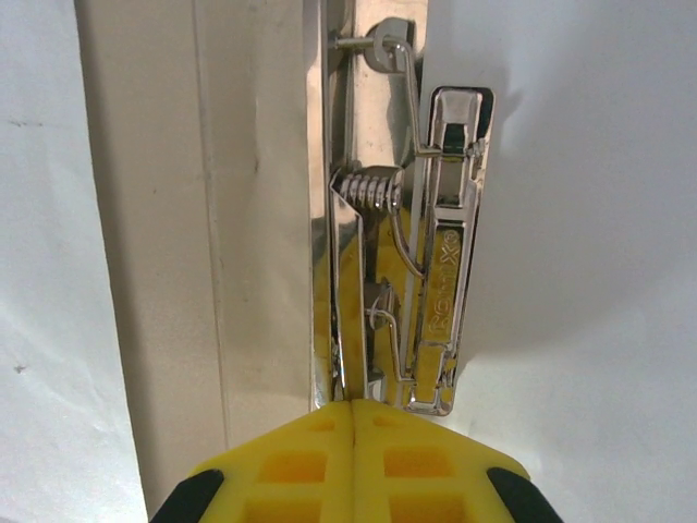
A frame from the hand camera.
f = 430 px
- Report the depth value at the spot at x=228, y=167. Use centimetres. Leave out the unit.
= 8.0
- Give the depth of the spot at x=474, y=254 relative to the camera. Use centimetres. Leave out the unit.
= 8.3
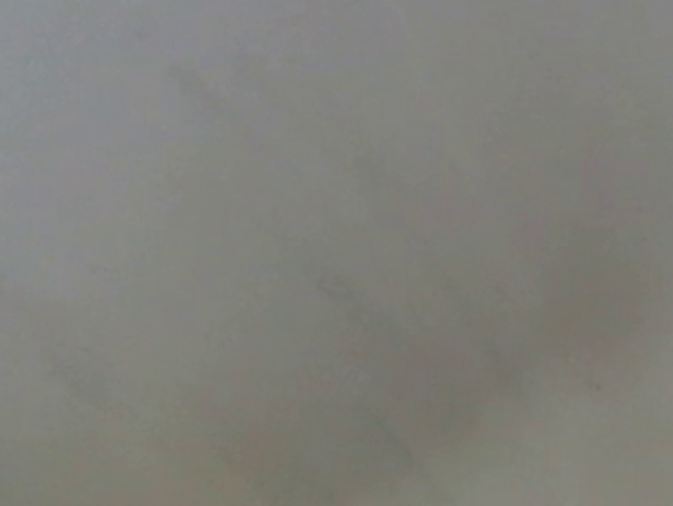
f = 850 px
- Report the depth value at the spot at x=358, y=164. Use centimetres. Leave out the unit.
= 10.4
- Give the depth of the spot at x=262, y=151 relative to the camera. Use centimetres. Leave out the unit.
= 11.3
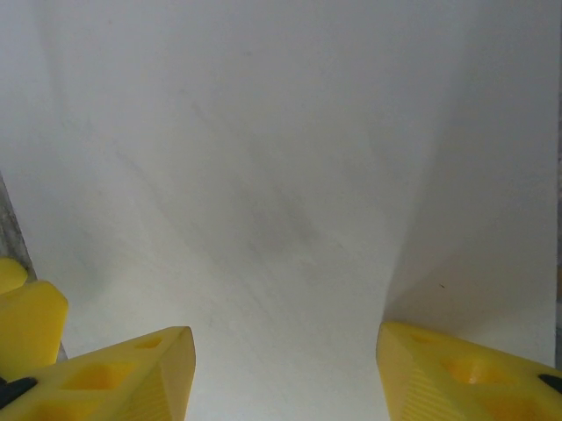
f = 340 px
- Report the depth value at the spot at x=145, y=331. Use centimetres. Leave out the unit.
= 14.5
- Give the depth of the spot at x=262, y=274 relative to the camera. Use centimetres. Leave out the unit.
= 10.7
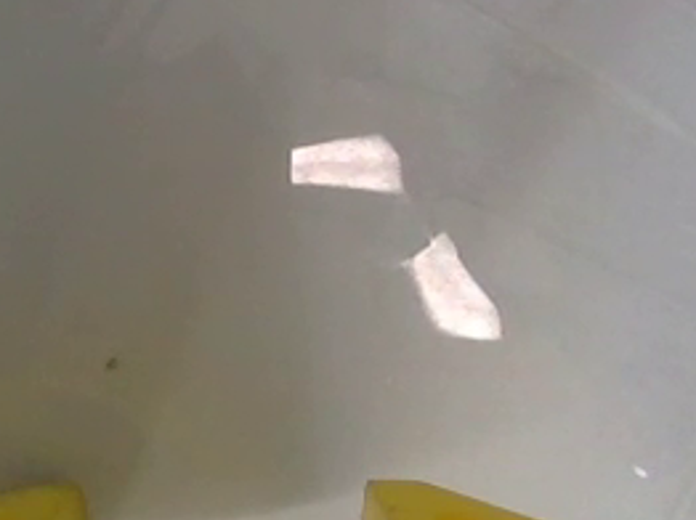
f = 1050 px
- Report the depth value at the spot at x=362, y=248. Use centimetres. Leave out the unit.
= 9.4
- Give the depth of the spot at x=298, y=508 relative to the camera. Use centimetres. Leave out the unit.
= 10.3
